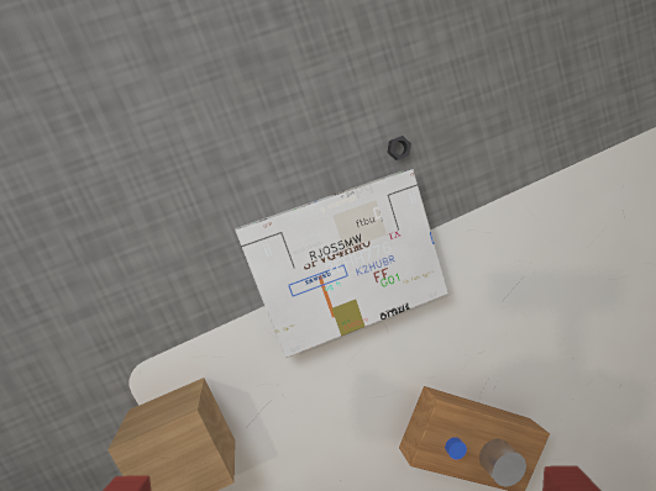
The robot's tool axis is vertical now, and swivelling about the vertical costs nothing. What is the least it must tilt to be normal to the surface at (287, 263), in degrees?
0
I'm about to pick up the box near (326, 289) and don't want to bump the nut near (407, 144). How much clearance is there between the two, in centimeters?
0.8
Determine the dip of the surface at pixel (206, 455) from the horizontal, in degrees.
0
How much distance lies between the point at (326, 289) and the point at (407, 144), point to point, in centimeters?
10.4
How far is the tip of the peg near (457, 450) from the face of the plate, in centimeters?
0.7
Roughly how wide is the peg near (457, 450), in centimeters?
1.3
